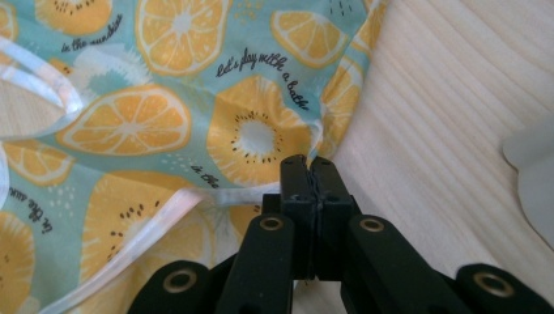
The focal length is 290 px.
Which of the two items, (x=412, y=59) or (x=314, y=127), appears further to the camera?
(x=412, y=59)

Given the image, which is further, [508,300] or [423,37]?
[423,37]

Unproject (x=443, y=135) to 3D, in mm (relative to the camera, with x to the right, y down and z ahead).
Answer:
(72, -9, 122)

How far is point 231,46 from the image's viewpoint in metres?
0.12

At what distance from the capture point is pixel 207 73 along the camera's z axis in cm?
12.8

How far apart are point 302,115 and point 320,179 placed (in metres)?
0.03

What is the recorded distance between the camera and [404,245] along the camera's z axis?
0.06 m

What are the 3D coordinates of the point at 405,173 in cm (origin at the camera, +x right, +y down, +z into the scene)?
(5.4, 0.7, 11.8)

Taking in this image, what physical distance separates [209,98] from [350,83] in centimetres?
6.0

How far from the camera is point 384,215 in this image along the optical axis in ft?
0.37

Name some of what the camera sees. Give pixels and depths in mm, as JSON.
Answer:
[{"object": "bag", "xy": [196, 105], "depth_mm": 124}]

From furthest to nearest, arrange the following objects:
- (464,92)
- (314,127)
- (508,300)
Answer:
(464,92) → (314,127) → (508,300)

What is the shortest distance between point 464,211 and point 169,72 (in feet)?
0.47

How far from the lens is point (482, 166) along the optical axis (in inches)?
4.57

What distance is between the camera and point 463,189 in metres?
0.11

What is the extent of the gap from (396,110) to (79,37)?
178mm

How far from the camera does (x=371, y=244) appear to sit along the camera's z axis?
6.2cm

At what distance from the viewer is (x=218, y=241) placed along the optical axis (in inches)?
3.94
